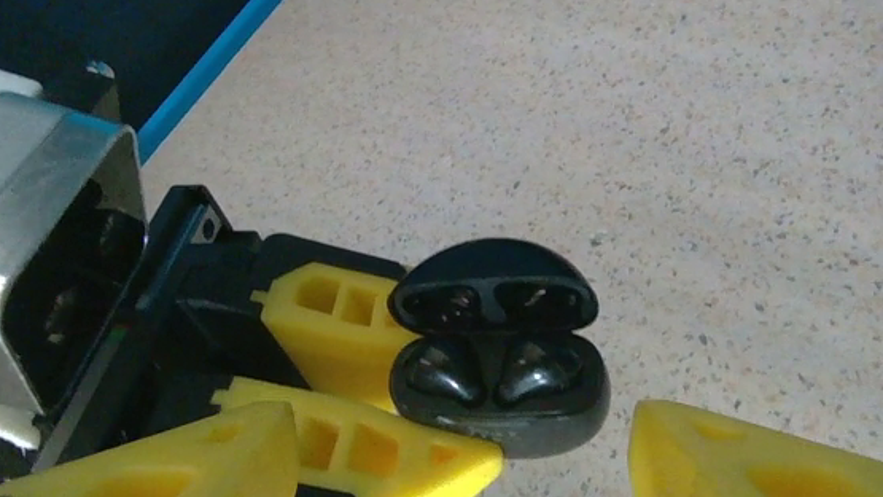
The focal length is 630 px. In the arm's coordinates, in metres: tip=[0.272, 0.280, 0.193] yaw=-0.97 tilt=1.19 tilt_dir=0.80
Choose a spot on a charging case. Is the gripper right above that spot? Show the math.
Charging case: at (501, 421)
Going straight down, the gripper lands: below the picture
Error right in the picture: about -0.009 m
Error up in the picture: about 0.016 m
Picture right, in the arm's axes = (cos(yaw), sin(yaw)) = (cos(-0.97), sin(-0.97)) = (0.565, -0.825)
Picture up, in the arm's axes = (-sin(yaw), cos(yaw)) = (0.825, 0.565)
Move = error right * picture right + error up * picture up = -0.009 * (0.565, -0.825) + 0.016 * (0.825, 0.565) = (0.008, 0.016) m
New position = tip + move = (0.272, 0.280) + (0.008, 0.016) = (0.280, 0.296) m
Length of the move = sqrt(0.008^2 + 0.016^2) = 0.018 m
Lined up (within 0.02 m)? 0.018 < 0.02, so yes
